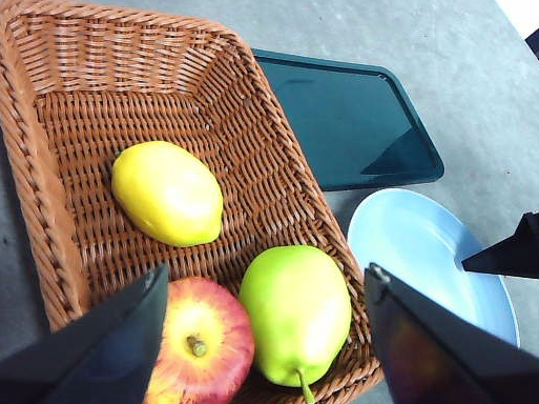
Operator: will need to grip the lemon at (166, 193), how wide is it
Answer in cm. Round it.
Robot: 6 cm, roughly.
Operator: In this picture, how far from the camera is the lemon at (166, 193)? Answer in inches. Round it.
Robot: Roughly 11 in from the viewpoint.
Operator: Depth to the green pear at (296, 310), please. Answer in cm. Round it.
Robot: Roughly 26 cm.
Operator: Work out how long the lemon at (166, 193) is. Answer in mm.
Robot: Approximately 81 mm.
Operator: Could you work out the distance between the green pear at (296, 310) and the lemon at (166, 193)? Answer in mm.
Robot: It's about 102 mm.
